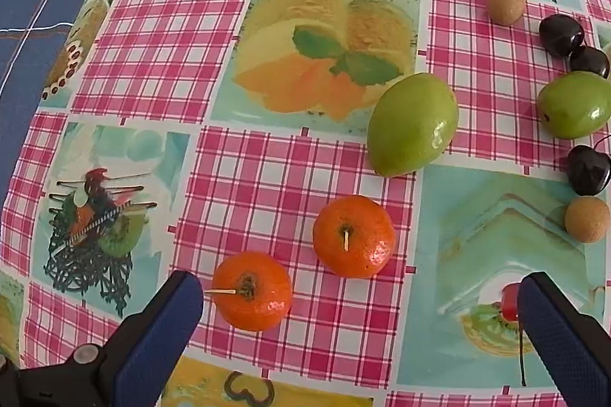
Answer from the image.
If this photo were rotated 180 degrees, would the dark cherry at [587, 59] end up to the left or right of the tangerine at [354, 237]? Left.
Would pushing the dark cherry at [587, 59] to the left, as seen from the camera, move it toward the tangerine at [354, 237]? Yes.
Suppose the planner flips the frame vertically. Which side, left or right, holds the large green oval fruit at [414, 117]? Right.
Moving the large green oval fruit at [414, 117] the greatest distance sideways to touch a side border, which border, right or left, would it touch? Left.
